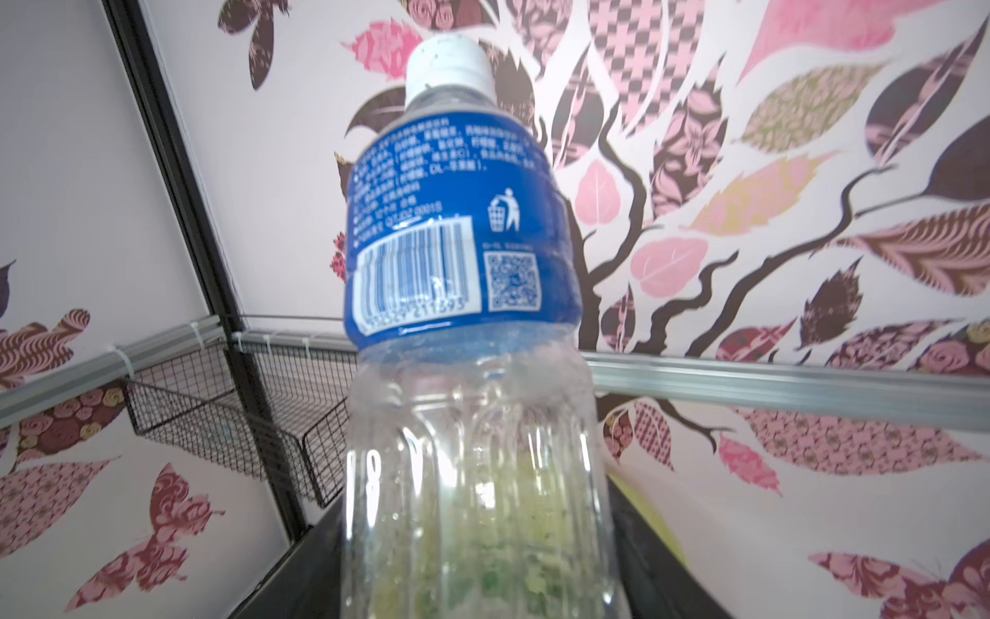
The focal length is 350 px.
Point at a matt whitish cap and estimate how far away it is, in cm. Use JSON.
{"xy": [448, 61], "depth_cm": 10.3}
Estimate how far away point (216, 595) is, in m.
0.62
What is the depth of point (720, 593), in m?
0.42
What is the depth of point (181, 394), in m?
0.53
